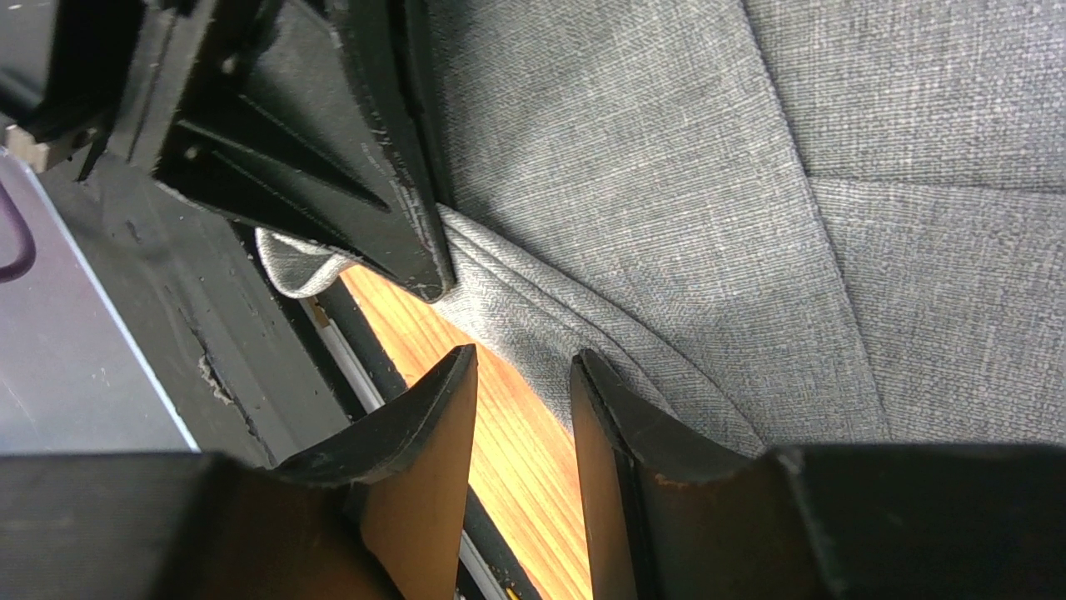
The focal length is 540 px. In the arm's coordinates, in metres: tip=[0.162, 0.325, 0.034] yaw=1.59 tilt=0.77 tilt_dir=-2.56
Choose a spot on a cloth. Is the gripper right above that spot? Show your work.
Cloth: pixel (756, 173)
Where the gripper would land: (538, 350)
Offset right in the picture ≈ 0.054 m
Offset up in the picture ≈ 0.051 m
Picture right, in the arm's axes = (cos(yaw), sin(yaw)) = (cos(1.59), sin(1.59)) = (-0.019, 1.000)
Picture up, in the arm's axes = (-sin(yaw), cos(yaw)) = (-1.000, -0.019)
Move = offset right × picture right + offset up × picture up = 0.054 × (-0.019, 1.000) + 0.051 × (-1.000, -0.019) = (-0.052, 0.053) m
New position = tip + move = (0.162, 0.325) + (-0.052, 0.053) = (0.110, 0.378) m
Length of the move = √((-0.052)² + 0.053²) = 0.074 m
Lined up (within 0.02 m)? 0.074 ≥ 0.02, so no
